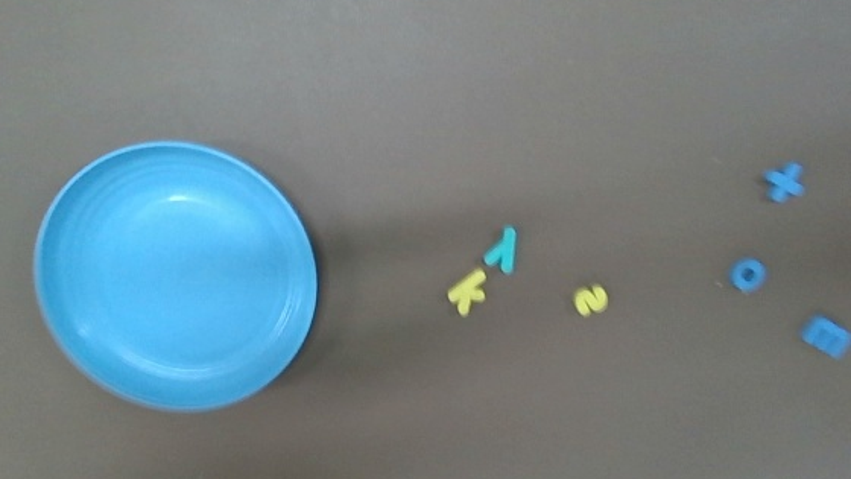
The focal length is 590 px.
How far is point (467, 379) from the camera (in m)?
0.482
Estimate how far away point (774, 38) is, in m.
0.425
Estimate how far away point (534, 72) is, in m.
0.421
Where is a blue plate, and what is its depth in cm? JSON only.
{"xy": [177, 274], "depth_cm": 43.8}
